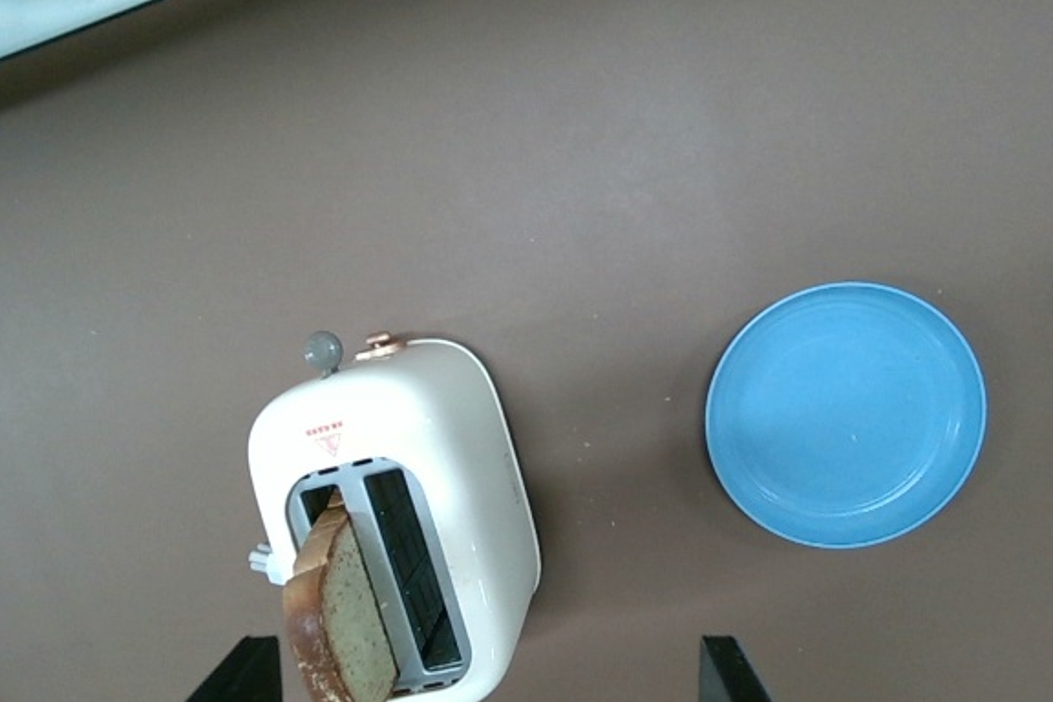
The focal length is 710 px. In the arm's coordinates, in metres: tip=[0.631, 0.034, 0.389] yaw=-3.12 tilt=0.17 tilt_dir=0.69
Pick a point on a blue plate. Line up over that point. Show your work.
Blue plate: at (847, 403)
Spot straight below the gripper: (591, 365)
Gap right in the picture ≈ 0.192 m
Gap up in the picture ≈ -0.028 m
Picture right, in the arm's axes = (cos(yaw), sin(yaw)) = (cos(-3.12), sin(-3.12)) = (-1.000, -0.022)
Picture up, in the arm's axes = (-sin(yaw), cos(yaw)) = (0.022, -1.000)
Move = gap right × picture right + gap up × picture up = 0.192 × (-1.000, -0.022) + (-0.028) × (0.022, -1.000) = (-0.193, 0.024) m
Target = tip + move = (0.631, 0.034) + (-0.193, 0.024) = (0.438, 0.058) m
Length of the move = √((-0.193)² + 0.024²) = 0.194 m
Lined up before the move (within 0.02 m)? 0.194 ≥ 0.02, so no
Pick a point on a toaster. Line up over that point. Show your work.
Toaster: at (399, 430)
Spot straight below the gripper: (591, 365)
Gap right in the picture ≈ -0.101 m
Gap up in the picture ≈ -0.012 m
Picture right, in the arm's axes = (cos(yaw), sin(yaw)) = (cos(-3.12), sin(-3.12)) = (-1.000, -0.022)
Picture up, in the arm's axes = (-sin(yaw), cos(yaw)) = (0.022, -1.000)
Move = gap right × picture right + gap up × picture up = -0.101 × (-1.000, -0.022) + (-0.012) × (0.022, -1.000) = (0.101, 0.014) m
Target = tip + move = (0.631, 0.034) + (0.101, 0.014) = (0.732, 0.048) m
Length of the move = √(0.101² + 0.014²) = 0.102 m
Lined up before the move (within 0.02 m)? 0.102 ≥ 0.02, so no
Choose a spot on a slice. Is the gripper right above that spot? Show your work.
Slice: at (339, 638)
Spot straight below the gripper: (591, 365)
Gap right in the picture ≈ -0.120 m
Gap up in the picture ≈ -0.109 m
Picture right, in the arm's axes = (cos(yaw), sin(yaw)) = (cos(-3.12), sin(-3.12)) = (-1.000, -0.022)
Picture up, in the arm's axes = (-sin(yaw), cos(yaw)) = (0.022, -1.000)
Move = gap right × picture right + gap up × picture up = -0.120 × (-1.000, -0.022) + (-0.109) × (0.022, -1.000) = (0.118, 0.112) m
Target = tip + move = (0.631, 0.034) + (0.118, 0.112) = (0.749, 0.146) m
Length of the move = √(0.118² + 0.112²) = 0.163 m
Lined up (within 0.02 m)? 0.163 ≥ 0.02, so no
